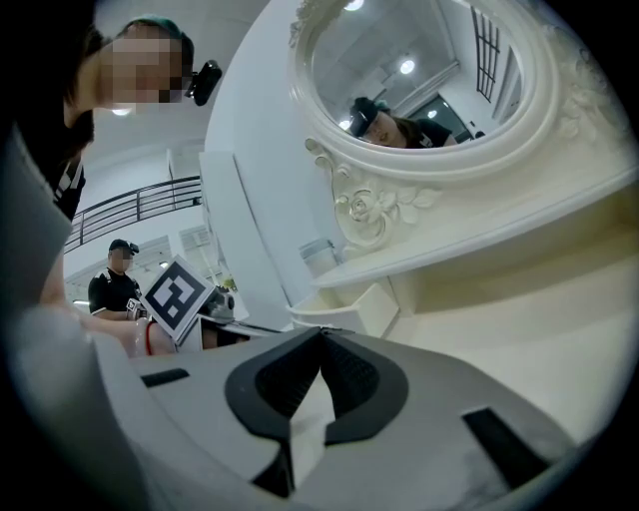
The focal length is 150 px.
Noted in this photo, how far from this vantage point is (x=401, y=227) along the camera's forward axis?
0.26 meters

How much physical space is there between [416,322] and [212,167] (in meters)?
1.30

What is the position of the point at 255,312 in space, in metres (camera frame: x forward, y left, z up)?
(0.774, 0.372, -0.339)

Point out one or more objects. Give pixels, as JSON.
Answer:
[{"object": "open drawer", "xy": [349, 310]}]

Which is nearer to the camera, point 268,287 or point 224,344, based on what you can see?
point 224,344

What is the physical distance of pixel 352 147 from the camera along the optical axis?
0.841ft

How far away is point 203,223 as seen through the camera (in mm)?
2534

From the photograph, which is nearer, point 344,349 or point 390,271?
point 344,349

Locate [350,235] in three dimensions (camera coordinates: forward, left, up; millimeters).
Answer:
(346, -69, 41)

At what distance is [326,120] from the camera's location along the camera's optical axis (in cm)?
28.1

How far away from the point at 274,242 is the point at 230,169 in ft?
2.23

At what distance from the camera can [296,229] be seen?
2.001 ft

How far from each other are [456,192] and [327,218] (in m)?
0.34

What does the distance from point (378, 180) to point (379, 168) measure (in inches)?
1.00

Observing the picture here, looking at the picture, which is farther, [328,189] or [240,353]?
[328,189]

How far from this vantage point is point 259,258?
0.87 m

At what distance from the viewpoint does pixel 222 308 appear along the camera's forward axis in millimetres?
149

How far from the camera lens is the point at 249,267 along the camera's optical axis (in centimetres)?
82.1
